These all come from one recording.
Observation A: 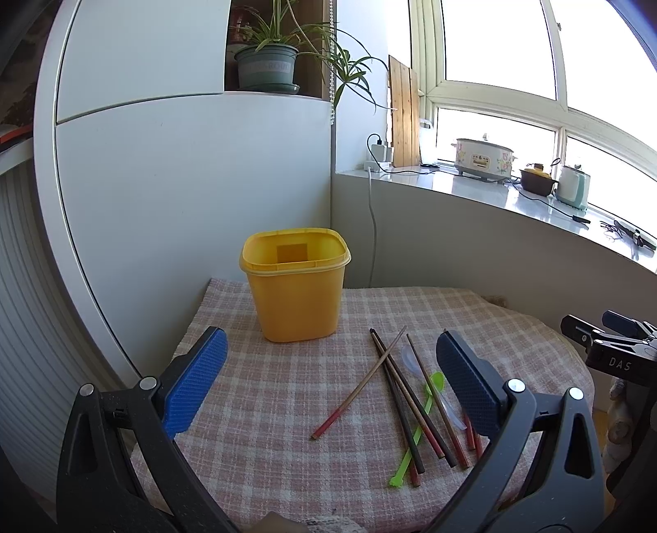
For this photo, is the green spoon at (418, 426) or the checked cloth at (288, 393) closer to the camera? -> green spoon
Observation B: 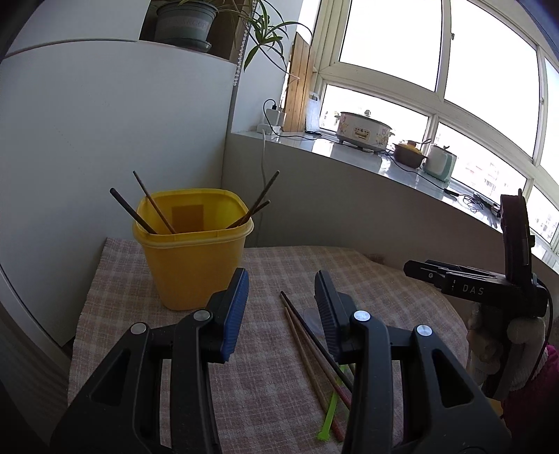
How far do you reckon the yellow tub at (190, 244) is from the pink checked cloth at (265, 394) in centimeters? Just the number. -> 19
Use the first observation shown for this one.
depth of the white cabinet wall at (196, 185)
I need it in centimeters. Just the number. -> 39
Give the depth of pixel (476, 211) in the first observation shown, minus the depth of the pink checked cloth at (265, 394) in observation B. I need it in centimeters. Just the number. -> 27
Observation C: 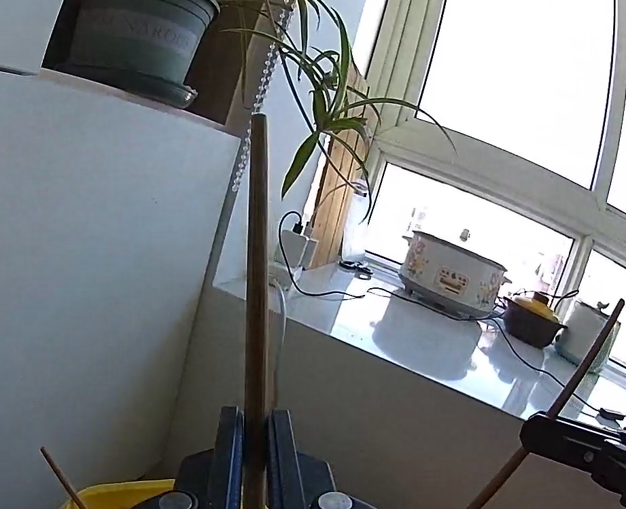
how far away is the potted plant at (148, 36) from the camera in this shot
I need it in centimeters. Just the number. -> 33
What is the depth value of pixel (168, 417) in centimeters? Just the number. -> 58
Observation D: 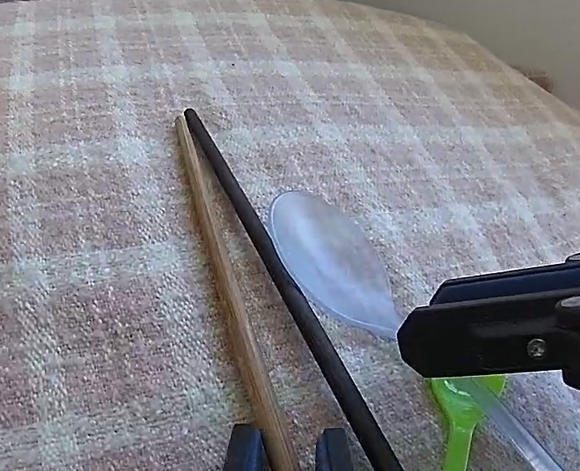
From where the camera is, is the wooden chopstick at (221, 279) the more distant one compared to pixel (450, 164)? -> No
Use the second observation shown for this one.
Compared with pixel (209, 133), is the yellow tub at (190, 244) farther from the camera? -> No
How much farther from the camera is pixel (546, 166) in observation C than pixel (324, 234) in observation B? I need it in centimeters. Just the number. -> 53
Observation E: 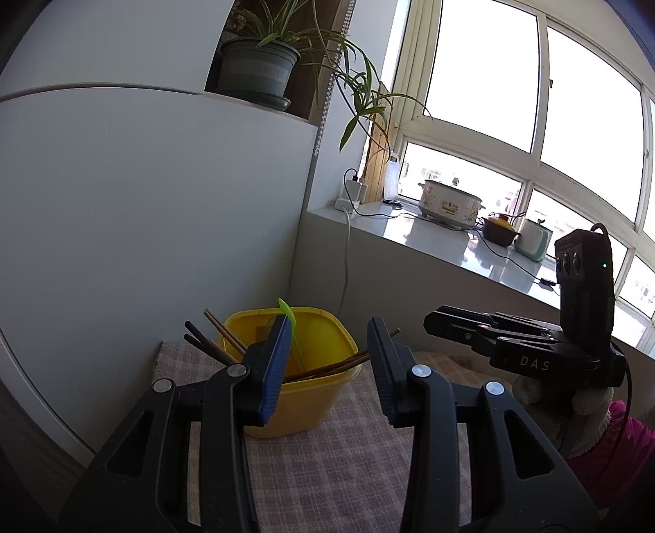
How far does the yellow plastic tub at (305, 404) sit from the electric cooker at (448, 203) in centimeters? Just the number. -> 86
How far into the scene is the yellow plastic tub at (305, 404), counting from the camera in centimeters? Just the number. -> 23
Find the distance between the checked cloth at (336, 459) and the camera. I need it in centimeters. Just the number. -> 25
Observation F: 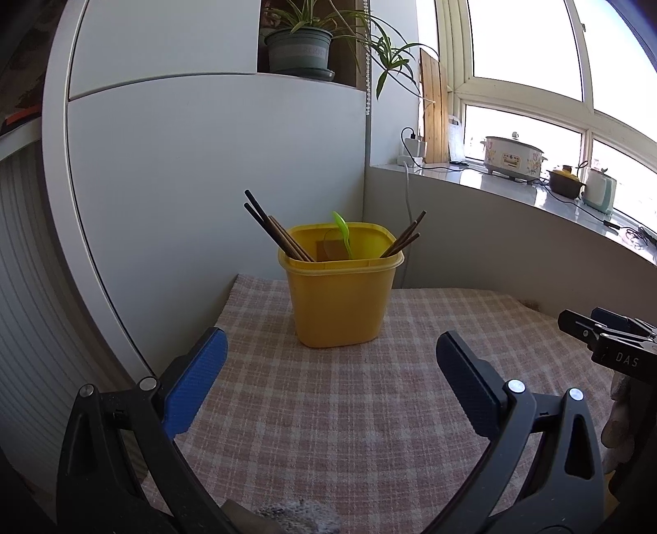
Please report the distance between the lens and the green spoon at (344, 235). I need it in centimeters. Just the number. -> 35
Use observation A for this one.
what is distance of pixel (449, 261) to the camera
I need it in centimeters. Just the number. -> 54
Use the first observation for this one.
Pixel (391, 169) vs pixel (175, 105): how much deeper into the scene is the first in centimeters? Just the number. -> 51
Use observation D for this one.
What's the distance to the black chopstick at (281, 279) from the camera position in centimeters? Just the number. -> 15
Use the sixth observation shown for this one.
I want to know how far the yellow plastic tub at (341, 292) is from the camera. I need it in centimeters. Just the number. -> 28
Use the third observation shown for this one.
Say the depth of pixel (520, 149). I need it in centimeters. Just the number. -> 112
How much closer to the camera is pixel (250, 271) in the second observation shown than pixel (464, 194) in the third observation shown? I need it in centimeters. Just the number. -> 82
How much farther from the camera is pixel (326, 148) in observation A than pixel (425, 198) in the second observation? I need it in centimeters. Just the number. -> 20
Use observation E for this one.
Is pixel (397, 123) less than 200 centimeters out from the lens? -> Yes
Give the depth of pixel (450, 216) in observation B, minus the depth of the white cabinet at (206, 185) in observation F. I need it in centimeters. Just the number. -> 6
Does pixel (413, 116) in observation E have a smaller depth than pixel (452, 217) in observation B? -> No
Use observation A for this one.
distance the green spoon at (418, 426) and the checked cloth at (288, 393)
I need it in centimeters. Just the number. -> 17
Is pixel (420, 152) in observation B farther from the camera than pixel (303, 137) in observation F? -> Yes
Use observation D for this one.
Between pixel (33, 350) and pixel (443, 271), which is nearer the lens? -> pixel (33, 350)
